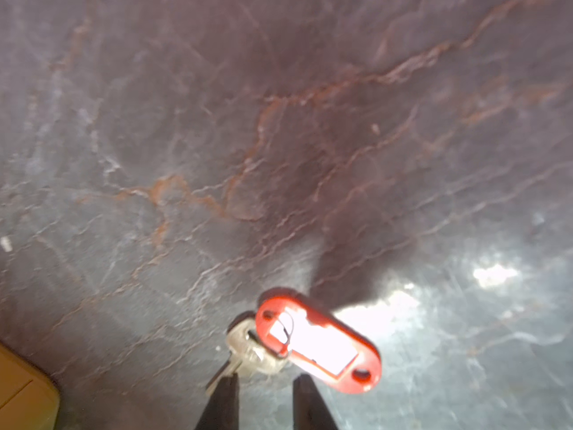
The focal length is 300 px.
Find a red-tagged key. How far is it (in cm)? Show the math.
Position in the image: (300, 331)
Edge pixels: (259, 308), (379, 379)
Size in the image = sqrt((379 - 259)**2 + (379 - 308)**2) = 139 px
Actual size ~ 5.0 cm
Depth = focal length * actual size / size in the image = 300 * 5.0 / 139 = 10.8 cm
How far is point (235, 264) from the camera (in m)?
0.110
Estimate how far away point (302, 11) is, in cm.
7.6
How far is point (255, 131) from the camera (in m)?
0.090
